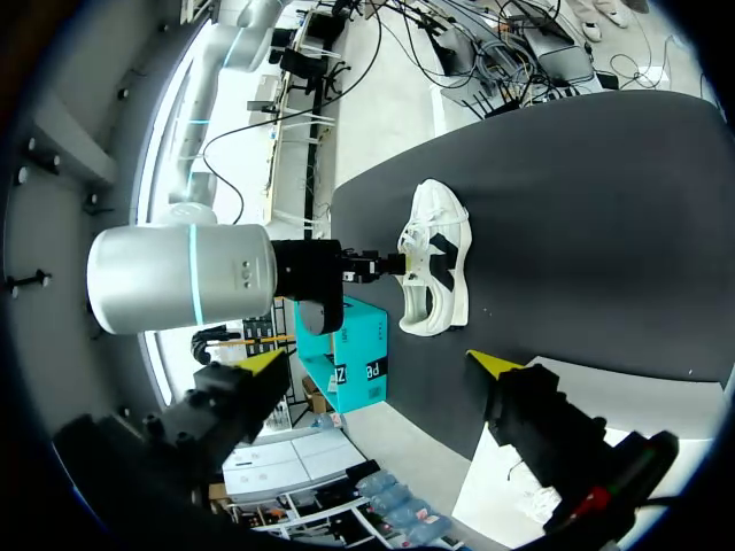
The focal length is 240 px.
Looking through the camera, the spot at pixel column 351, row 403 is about 23.5 in away.
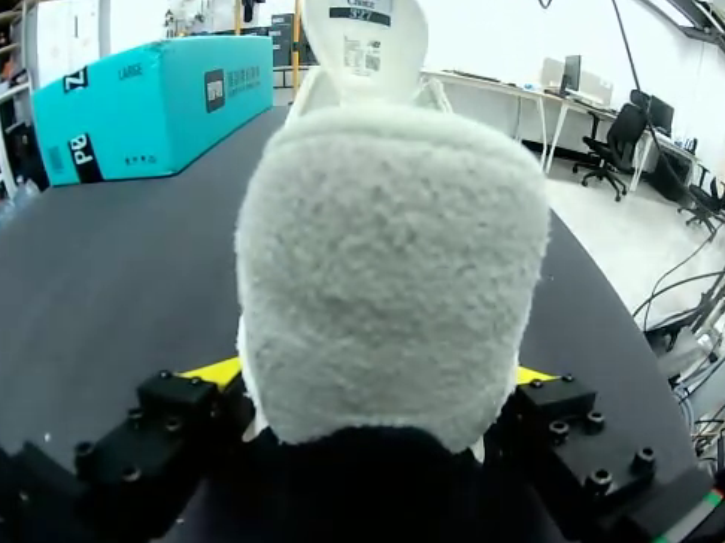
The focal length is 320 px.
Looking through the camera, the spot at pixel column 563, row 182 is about 92.5 in away.
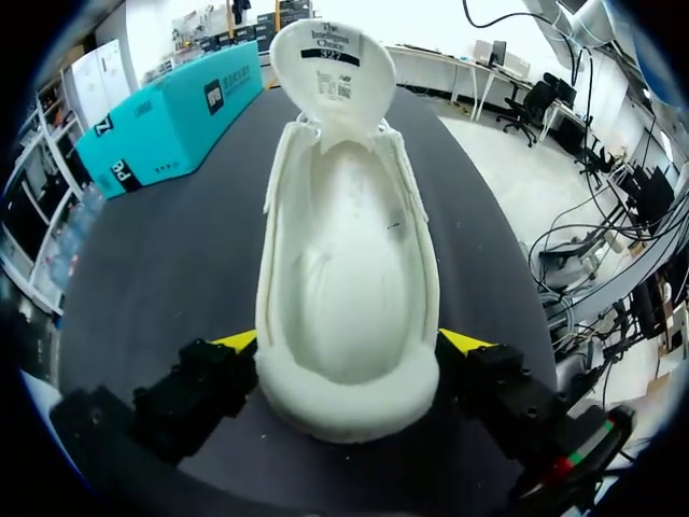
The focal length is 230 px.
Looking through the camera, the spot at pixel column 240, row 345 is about 3.1 in away.
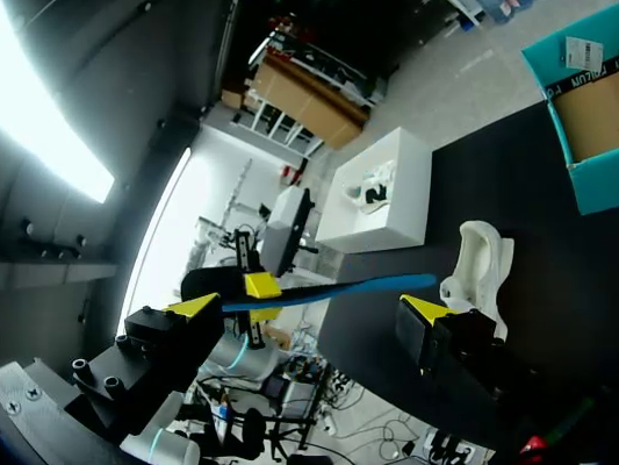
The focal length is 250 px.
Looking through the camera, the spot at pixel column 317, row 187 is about 164.7 in away.
